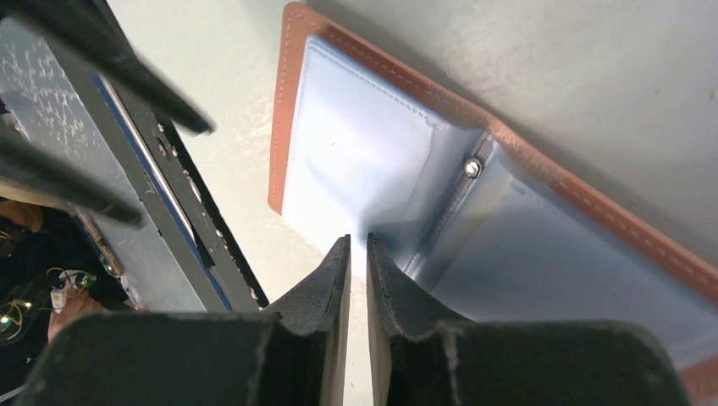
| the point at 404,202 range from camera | 124 millimeters |
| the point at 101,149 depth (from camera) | 339 millimeters |
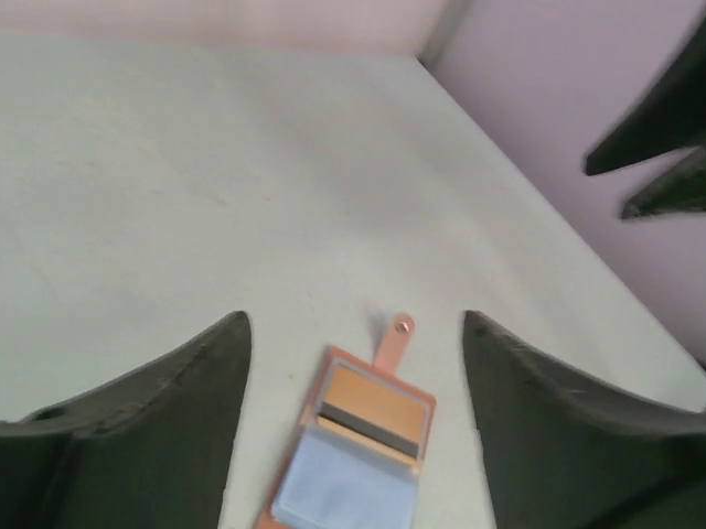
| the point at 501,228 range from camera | 633 millimeters |
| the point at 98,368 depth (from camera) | 326 millimeters |
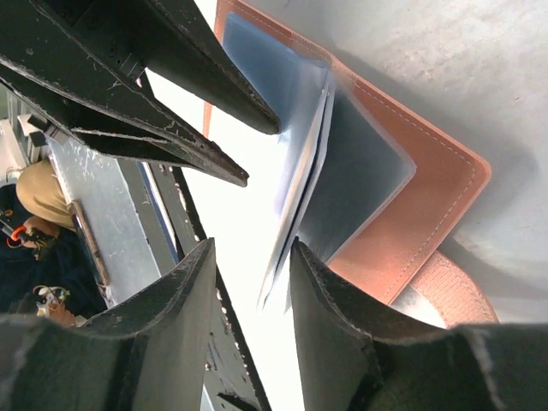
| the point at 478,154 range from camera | 126 millimeters |
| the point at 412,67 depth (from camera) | 133 millimeters |
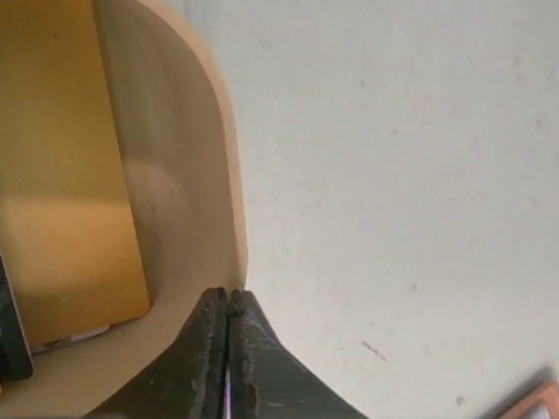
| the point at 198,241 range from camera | 169 millimeters |
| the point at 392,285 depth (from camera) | 229 millimeters |
